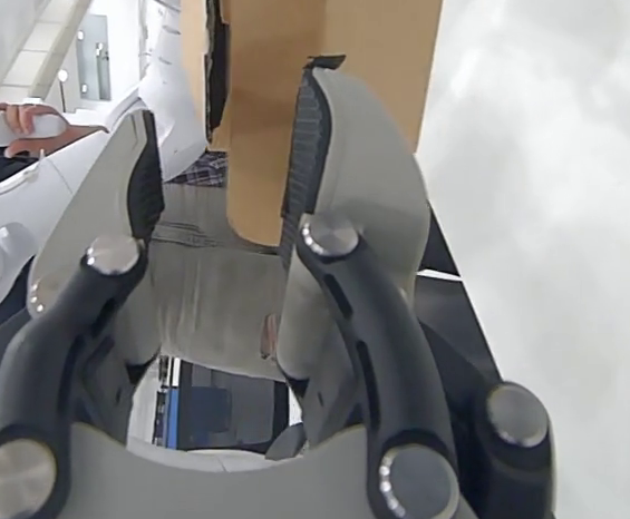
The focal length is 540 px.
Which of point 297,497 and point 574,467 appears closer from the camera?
point 297,497

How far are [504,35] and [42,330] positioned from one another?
1.383 feet

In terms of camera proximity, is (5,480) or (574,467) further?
(574,467)

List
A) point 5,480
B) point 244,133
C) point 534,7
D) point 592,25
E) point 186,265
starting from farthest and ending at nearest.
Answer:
point 186,265 → point 534,7 → point 592,25 → point 244,133 → point 5,480

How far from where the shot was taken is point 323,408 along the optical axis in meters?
0.091

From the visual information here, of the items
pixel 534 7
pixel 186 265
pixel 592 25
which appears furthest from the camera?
pixel 186 265

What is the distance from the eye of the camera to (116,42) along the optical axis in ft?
17.409

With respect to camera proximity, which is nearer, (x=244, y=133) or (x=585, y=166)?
(x=244, y=133)

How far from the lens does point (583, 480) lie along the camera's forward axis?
38.0 cm

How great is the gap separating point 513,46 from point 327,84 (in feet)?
1.161

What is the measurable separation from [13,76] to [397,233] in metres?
6.455

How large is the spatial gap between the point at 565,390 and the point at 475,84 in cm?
24.4

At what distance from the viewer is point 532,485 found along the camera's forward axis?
0.077 metres

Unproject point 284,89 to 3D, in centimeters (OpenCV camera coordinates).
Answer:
(-1.0, -5.5, 16.6)

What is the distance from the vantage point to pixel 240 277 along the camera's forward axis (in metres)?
0.827

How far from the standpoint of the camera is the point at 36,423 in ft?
0.230

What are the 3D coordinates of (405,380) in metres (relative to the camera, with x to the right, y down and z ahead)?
(0.011, 0.015, 0.076)

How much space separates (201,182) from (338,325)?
31.50 inches

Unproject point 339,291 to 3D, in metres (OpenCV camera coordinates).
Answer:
(0.003, 0.004, 0.083)

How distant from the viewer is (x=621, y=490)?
0.348 metres

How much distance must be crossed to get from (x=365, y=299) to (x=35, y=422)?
0.152ft

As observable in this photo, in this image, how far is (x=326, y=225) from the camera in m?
0.086

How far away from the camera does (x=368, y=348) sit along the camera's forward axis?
78mm
